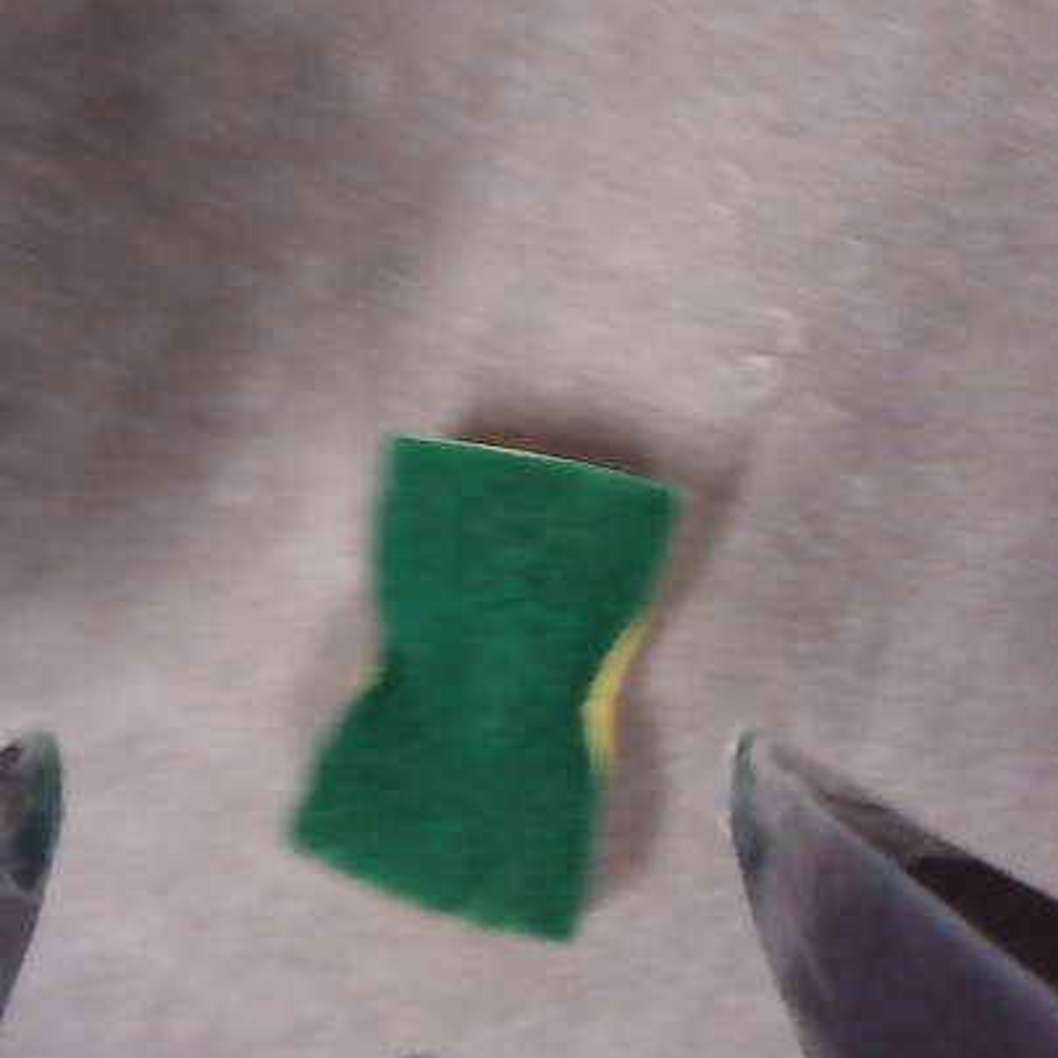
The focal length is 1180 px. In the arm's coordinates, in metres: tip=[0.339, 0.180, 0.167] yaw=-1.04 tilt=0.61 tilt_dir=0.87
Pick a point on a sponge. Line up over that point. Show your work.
Sponge: at (458, 786)
Where the gripper would land: (520, 768)
Error right in the image ≈ -0.014 m
Error up in the image ≈ -0.004 m
Image right, in the arm's axes = (cos(yaw), sin(yaw)) = (cos(-1.04), sin(-1.04)) = (0.506, -0.862)
Image up, in the arm's axes = (-sin(yaw), cos(yaw)) = (0.862, 0.506)
Move = error right × image right + error up × image up = -0.014 × (0.506, -0.862) + (-0.004) × (0.862, 0.506) = (-0.011, 0.010) m
Goal = tip + move = (0.339, 0.180) + (-0.011, 0.010) = (0.328, 0.190) m
Distance to move = √((-0.011)² + 0.010²) = 0.015 m
Lined up before the move (within 0.02 m)? 0.015 < 0.02, so yes
